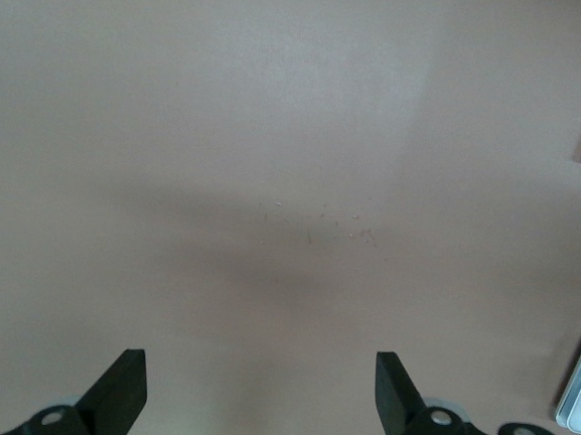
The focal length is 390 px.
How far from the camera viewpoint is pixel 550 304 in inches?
23.59

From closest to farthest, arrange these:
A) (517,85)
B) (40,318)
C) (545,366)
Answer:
(517,85) → (40,318) → (545,366)

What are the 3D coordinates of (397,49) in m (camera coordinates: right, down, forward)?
(0.140, -0.221, 0.509)

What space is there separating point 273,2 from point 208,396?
58.0cm

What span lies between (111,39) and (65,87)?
0.087m

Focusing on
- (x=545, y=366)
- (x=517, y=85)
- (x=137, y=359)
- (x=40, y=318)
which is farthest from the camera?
(x=545, y=366)

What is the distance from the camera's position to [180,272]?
56.9cm

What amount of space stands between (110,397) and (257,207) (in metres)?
0.436

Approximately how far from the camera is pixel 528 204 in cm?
56.3

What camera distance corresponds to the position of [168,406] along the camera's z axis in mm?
618

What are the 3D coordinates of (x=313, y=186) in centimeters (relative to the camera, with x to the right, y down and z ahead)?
(3.2, -4.3, 54.7)

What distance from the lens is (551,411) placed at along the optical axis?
641 mm

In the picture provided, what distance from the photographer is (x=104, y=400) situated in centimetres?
11.7

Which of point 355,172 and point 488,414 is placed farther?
point 488,414

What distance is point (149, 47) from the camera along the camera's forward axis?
499mm

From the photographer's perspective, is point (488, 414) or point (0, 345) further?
point (488, 414)

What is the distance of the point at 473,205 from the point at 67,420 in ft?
1.851

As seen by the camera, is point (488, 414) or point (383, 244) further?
point (488, 414)

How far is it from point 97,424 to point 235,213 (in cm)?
44.1

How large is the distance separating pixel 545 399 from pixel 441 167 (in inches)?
16.81

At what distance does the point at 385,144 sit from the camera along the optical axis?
537 millimetres

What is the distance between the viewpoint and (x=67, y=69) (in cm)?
50.2

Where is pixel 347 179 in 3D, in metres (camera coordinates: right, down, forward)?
(0.080, -0.053, 0.546)
